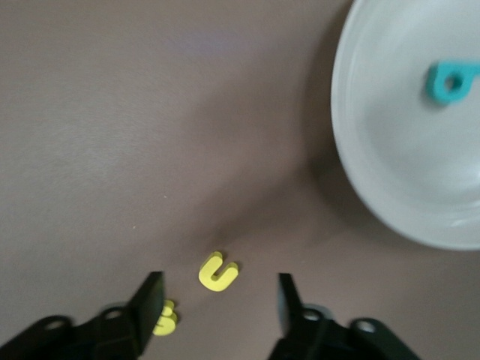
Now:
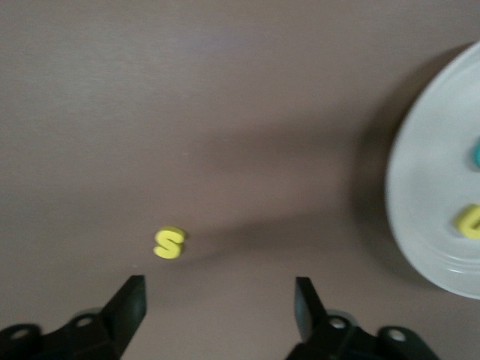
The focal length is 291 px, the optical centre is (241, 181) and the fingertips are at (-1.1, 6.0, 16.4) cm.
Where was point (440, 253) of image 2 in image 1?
[428, 208]
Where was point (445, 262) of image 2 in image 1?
[441, 214]
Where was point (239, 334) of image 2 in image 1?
out of view
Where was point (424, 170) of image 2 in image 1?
[376, 119]
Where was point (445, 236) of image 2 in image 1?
[422, 186]
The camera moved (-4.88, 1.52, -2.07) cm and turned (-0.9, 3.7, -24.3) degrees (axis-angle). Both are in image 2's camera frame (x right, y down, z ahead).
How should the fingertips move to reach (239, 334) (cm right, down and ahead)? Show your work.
In image 1: out of view, so can't triangulate
Depth by eye ≈ 25.5 cm
Right of the camera = (x − centre x) × depth / focal length = (239 − 241) × 25.5 / 291 = -0.2 cm
Down from the camera = (y − centre y) × depth / focal length = (334 − 181) × 25.5 / 291 = 13.4 cm
Offset = (right, down, depth) − fingertips = (-0.2, 13.4, 25.5) − (-1.1, 6.0, 16.4) = (0.9, 7.4, 9.1) cm
Between the fingers? no
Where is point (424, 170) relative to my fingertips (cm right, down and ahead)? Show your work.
In image 1: (376, 119)
Lens distortion: small
Without the rotation = (376, 119) rotated by (0.9, -3.7, 24.3) degrees = (368, 172)
Disparity in x = 368 − 424 = -56 px
Pixels from centre = 368 − 241 = 127 px
Depth = (focal length × move right − pixels from centre × move ahead) / disparity = (291 × (-4.88) − 127 × (-2.07)) / (-56) = (-1420.08 − (-262.89)) / (-56) = -1157.19 / (-56) = 20.7 cm
Right of the camera = (x − centre x) × depth / focal length = (424 − 241) × 20.7 / 291 = 13.0 cm
Down from the camera = (y − centre y) × depth / focal length = (170 − 181) × 20.7 / 291 = -0.8 cm
Offset = (right, down, depth) − fingertips = (13.0, -0.8, 20.7) − (-1.1, 6.0, 16.4) = (14.1, -6.8, 4.3) cm
Between the fingers? no
